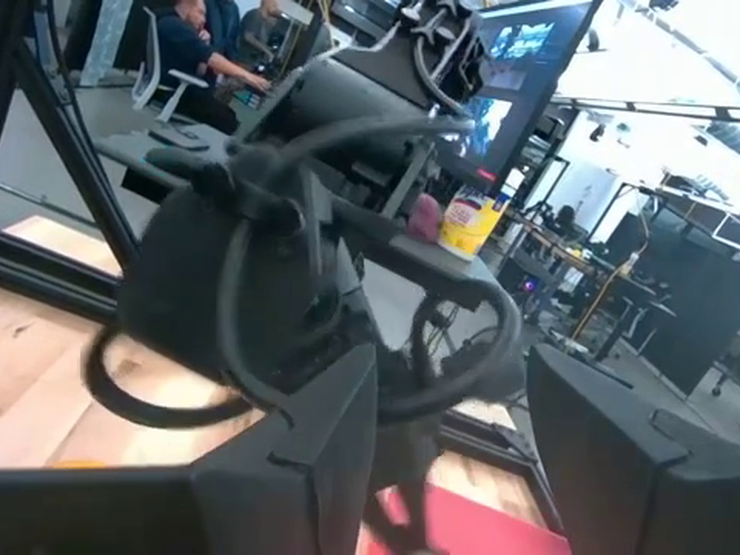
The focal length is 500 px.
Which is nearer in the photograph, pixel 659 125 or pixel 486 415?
pixel 486 415

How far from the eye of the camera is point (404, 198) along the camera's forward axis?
0.775ft

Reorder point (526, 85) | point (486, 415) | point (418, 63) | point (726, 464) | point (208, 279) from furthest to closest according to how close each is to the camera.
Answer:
point (526, 85)
point (486, 415)
point (418, 63)
point (208, 279)
point (726, 464)

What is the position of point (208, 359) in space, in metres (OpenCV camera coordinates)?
(-0.052, 0.027, 0.166)

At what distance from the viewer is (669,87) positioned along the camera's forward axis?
3.905m

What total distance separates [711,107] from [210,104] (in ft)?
12.211

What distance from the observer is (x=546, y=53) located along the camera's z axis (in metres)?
0.806

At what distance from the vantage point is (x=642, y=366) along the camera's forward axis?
16.074 ft

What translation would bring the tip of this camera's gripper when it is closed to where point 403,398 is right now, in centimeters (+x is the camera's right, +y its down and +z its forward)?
(-0.6, 2.9, 9.1)

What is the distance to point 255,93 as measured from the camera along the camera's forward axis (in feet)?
11.623

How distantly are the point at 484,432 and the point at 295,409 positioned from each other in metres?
0.679

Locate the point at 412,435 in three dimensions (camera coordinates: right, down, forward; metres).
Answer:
(0.017, 0.063, 0.197)

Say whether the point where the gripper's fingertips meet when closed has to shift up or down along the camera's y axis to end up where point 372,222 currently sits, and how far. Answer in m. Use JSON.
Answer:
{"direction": "up", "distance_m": 0.043}

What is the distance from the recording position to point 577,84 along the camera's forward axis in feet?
14.880

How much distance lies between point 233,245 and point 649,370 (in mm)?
5701

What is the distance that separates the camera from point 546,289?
4649 millimetres

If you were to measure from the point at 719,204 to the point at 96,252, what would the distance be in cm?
562.8

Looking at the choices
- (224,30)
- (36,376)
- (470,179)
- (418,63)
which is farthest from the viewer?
(224,30)

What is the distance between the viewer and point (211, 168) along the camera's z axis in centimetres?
16.0

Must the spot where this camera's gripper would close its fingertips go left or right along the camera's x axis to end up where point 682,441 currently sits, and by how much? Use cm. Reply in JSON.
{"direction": "right", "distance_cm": 2.1}

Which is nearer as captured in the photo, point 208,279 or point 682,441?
point 682,441

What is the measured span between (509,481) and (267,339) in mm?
577

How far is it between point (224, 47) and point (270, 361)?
3.863 m

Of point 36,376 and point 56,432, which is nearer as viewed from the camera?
point 56,432

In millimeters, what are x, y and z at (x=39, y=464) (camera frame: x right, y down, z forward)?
(-238, 135, 377)

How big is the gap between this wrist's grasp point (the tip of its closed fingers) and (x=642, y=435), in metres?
0.047

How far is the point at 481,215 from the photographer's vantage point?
39.63 inches
